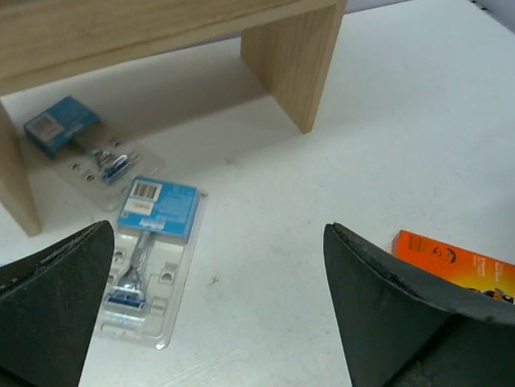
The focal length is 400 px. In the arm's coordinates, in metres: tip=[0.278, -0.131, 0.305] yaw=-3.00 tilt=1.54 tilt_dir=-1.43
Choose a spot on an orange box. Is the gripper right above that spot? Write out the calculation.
Orange box: pixel (490, 276)
Going straight down, the gripper lands at: (219, 384)
Gap right in the picture: about 0.290 m
Gap up in the picture: about 0.106 m
Picture right, in the arm's axes = (cos(yaw), sin(yaw)) = (cos(-3.00), sin(-3.00)) = (-0.990, -0.141)
Picture up, in the arm's axes = (-sin(yaw), cos(yaw)) = (0.141, -0.990)
Move = gap right * picture right + gap up * picture up = 0.290 * (-0.990, -0.141) + 0.106 * (0.141, -0.990) = (-0.272, -0.146) m
New position = tip + move = (0.278, -0.131) + (-0.272, -0.146) = (0.006, -0.277) m
Length of the move = sqrt((-0.272)^2 + (-0.146)^2) = 0.309 m
Lined up (within 0.02 m)? 0.309 >= 0.02, so no
